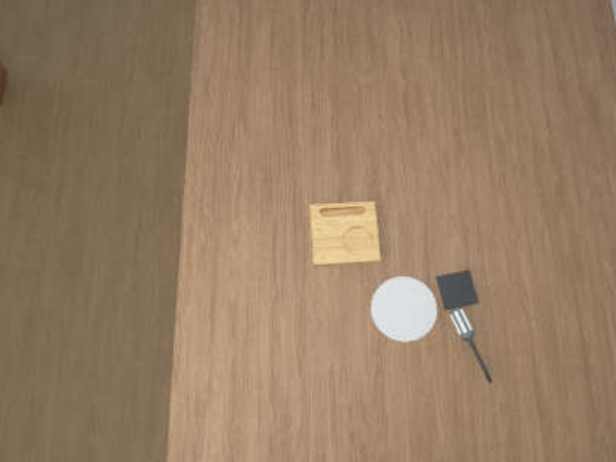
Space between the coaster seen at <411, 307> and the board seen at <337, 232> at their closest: 3.0 cm
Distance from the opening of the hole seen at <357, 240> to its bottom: 0.6 cm
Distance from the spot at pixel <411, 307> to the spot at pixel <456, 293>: 7.2 cm
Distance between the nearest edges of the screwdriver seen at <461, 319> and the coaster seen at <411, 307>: 1.9 cm
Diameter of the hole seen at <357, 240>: 4.7 cm
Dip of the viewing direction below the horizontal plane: 69 degrees
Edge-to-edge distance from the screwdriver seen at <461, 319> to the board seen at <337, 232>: 12.8 cm
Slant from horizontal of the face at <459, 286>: 0 degrees
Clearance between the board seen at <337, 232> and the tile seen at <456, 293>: 8.8 cm
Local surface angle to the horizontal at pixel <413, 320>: 0 degrees
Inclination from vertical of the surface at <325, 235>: 89 degrees
